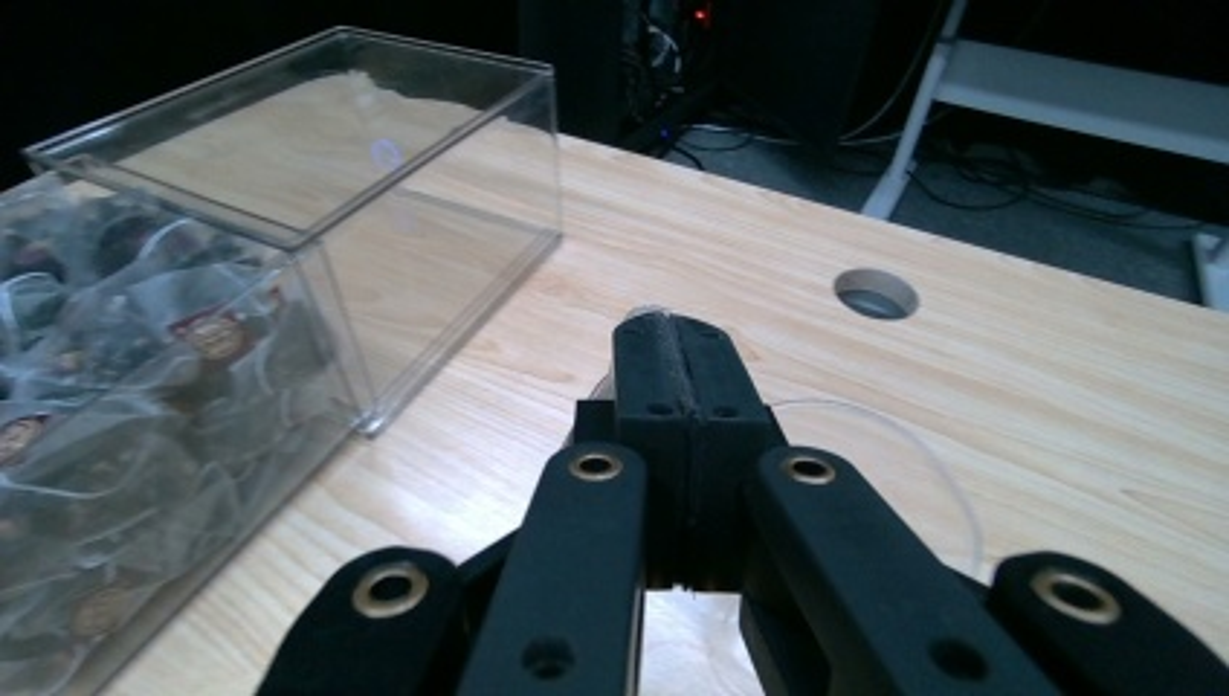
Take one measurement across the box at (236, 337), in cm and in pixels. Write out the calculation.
Actual span ≈ 18.1 cm
Edge pixels: (55, 138), (335, 447)
Span in the image = √((335 - 55)² + (447 - 138)²) = 417 px
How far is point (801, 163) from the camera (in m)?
1.838
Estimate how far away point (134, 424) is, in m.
0.198
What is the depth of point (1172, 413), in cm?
31.6
